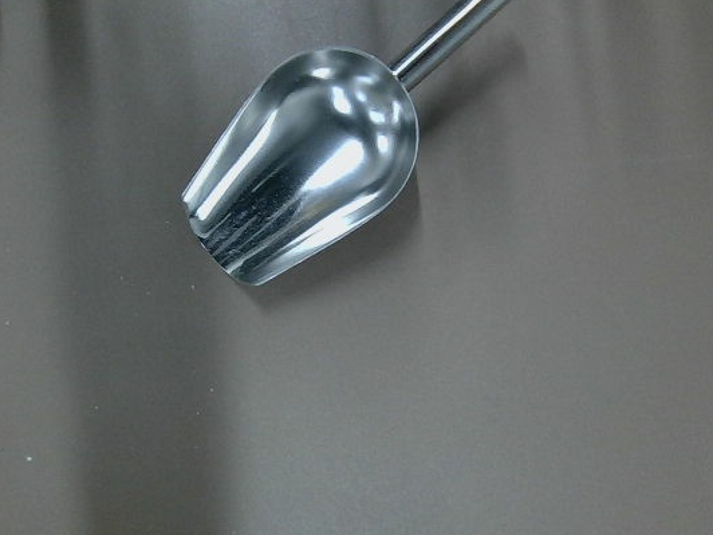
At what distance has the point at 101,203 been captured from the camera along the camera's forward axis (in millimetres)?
371

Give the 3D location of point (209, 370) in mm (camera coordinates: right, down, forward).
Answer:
(-88, 62, 369)

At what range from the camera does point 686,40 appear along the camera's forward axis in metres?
0.383

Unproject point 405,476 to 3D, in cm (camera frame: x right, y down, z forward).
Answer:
(2.9, 12.5, 36.9)

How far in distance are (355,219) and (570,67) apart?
16.4cm

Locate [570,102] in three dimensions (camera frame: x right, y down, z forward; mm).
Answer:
(129, -99, 380)

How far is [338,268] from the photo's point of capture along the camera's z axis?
1.224 ft

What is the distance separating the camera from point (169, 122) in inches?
14.73

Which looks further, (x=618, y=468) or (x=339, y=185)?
(x=618, y=468)

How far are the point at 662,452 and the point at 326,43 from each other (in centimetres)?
31.8

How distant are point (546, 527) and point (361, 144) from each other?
0.251 meters

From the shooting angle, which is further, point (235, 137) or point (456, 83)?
point (456, 83)

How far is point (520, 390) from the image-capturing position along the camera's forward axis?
0.373 metres

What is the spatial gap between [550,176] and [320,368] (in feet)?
0.589

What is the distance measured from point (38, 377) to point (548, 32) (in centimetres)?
37.2

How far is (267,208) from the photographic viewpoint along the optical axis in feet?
1.152

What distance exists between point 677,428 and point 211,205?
0.306m

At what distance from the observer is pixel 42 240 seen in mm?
369

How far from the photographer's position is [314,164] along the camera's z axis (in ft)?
1.140

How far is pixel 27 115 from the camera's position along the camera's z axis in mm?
372
